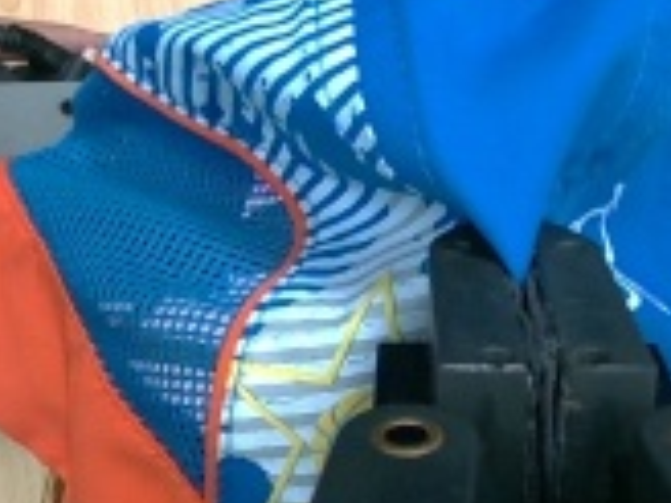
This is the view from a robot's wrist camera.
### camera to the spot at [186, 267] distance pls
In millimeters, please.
138 mm

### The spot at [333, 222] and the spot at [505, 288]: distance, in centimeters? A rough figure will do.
4 cm

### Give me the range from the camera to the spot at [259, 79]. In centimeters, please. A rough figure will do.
12 cm

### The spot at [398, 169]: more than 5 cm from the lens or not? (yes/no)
Yes

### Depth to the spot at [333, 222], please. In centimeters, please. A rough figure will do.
12 cm

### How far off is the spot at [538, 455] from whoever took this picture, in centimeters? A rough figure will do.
8 cm

